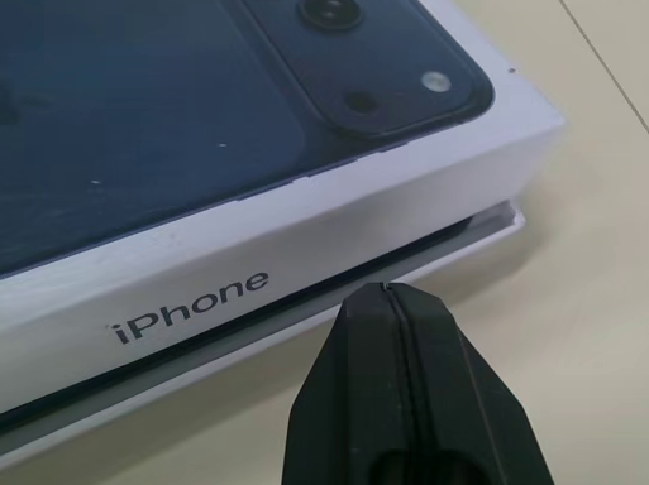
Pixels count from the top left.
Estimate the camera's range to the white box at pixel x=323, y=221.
10.6 cm
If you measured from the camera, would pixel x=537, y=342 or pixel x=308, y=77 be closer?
pixel x=308, y=77
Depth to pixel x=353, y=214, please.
11.0 cm
